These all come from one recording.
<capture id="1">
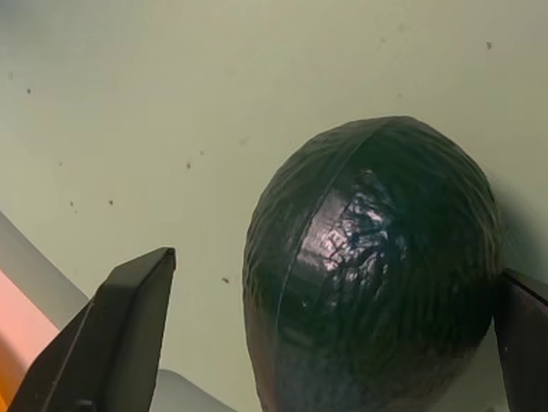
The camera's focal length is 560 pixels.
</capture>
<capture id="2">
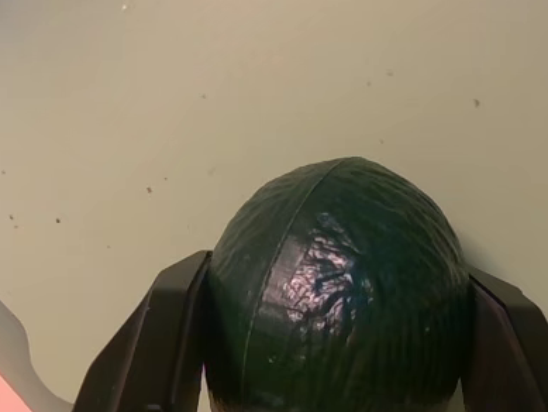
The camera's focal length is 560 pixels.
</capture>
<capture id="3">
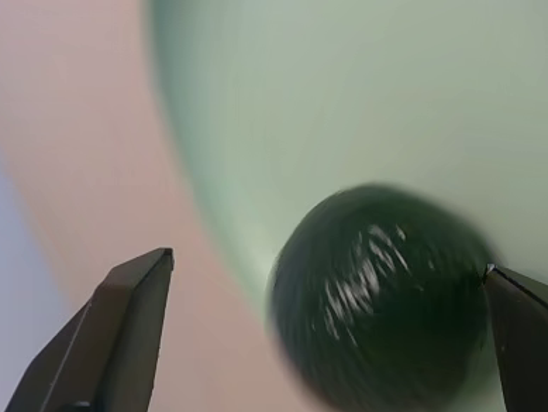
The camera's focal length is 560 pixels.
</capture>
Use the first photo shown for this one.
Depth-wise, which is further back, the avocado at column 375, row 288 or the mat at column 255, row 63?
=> The mat.
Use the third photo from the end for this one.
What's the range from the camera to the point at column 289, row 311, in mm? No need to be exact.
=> Around 102 mm.
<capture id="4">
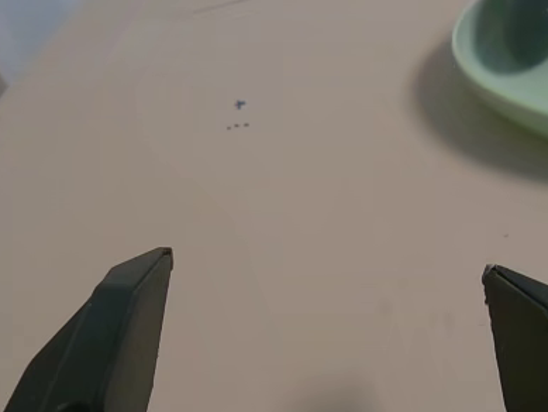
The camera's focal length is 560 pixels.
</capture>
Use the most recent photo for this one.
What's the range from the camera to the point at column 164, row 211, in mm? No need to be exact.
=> Around 269 mm.
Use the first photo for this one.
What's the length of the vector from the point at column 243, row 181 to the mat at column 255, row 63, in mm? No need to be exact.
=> Around 35 mm.
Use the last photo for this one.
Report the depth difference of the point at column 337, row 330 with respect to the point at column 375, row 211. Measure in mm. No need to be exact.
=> Around -40 mm.
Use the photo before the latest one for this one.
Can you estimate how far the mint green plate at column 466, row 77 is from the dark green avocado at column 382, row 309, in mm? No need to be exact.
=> Around 60 mm.
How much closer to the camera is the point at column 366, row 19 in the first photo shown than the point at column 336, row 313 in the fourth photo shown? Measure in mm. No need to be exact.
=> 43 mm.
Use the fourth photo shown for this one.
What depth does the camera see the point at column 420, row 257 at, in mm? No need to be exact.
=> Around 199 mm.
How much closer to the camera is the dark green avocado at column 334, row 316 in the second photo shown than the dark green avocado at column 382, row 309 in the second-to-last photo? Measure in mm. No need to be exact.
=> 28 mm.
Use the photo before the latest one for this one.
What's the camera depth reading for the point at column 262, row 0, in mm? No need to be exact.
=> Around 181 mm.
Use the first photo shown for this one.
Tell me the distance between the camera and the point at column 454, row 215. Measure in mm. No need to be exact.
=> Around 102 mm.
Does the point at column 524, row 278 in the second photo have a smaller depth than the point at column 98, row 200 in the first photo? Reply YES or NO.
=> YES.
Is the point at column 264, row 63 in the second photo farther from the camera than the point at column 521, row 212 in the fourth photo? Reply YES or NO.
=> NO.
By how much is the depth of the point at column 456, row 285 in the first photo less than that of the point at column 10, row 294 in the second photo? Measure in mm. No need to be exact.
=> 91 mm.
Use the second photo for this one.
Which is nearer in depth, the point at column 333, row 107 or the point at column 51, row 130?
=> The point at column 333, row 107.
